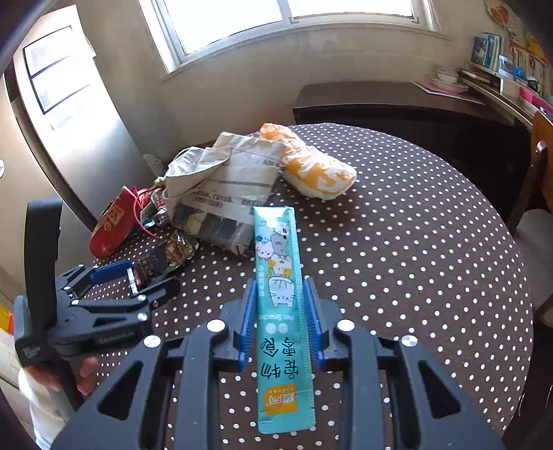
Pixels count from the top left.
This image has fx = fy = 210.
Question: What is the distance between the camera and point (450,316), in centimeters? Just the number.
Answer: 10.6

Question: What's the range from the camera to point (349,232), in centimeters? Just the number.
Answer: 17.8

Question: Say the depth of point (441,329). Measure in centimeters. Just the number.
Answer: 10.4

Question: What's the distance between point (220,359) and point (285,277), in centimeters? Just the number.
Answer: 6.6

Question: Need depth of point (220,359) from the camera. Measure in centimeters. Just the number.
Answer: 6.3

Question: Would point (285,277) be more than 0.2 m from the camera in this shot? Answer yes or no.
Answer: no

